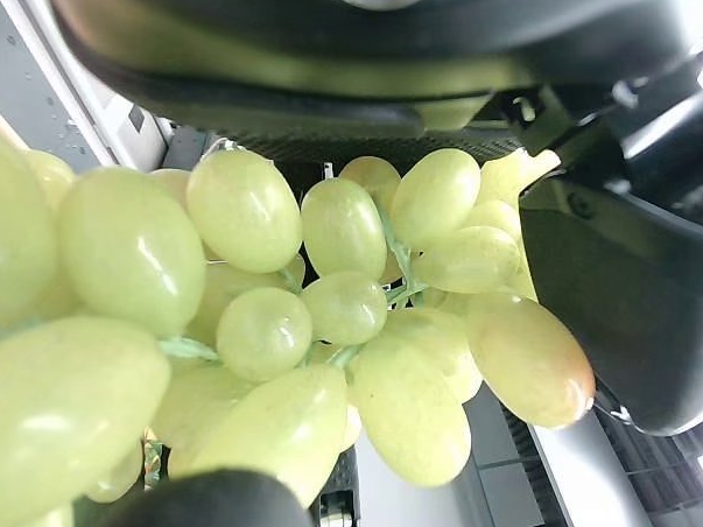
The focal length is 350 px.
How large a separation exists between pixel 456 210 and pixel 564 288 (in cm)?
3.6

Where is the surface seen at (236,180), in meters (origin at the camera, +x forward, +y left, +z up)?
(0.077, 0.024, 0.018)

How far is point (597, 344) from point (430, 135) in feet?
0.185

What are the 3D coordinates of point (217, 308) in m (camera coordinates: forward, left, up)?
(0.090, 0.033, -0.011)

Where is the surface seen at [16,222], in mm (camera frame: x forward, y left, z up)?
(63, 56, 7)

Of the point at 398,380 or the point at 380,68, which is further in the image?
the point at 398,380

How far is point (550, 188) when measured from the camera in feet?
0.200

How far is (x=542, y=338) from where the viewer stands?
0.073 m

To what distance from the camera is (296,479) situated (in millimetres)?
69

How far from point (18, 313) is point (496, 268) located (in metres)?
0.097

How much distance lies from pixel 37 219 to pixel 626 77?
0.096 m

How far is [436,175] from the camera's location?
93 millimetres

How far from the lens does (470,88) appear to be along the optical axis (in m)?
0.052

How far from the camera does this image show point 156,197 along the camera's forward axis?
7.3 centimetres

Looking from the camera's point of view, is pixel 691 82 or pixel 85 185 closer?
pixel 691 82

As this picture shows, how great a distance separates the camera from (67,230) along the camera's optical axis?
2.62 inches

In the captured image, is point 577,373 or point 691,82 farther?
point 577,373

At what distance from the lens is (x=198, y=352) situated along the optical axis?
8.7cm

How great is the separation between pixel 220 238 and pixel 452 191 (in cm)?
5.9

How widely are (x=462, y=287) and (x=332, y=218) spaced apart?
0.038m

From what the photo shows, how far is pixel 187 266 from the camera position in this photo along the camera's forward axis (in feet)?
0.246
